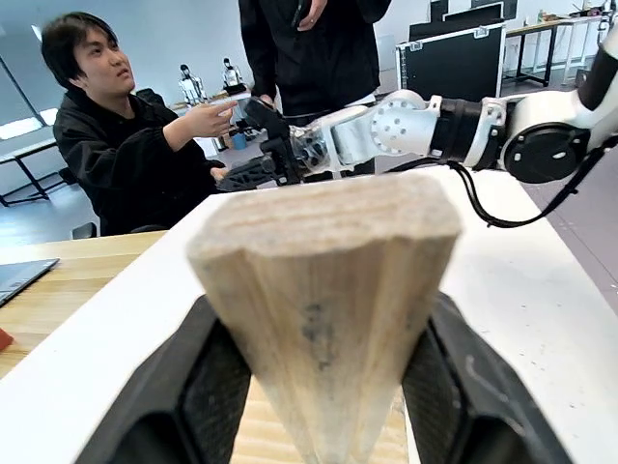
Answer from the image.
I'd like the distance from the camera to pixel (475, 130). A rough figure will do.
29 cm

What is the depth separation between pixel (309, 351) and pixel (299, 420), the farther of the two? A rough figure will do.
2 cm

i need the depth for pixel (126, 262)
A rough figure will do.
53 cm

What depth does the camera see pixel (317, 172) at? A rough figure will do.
37 cm

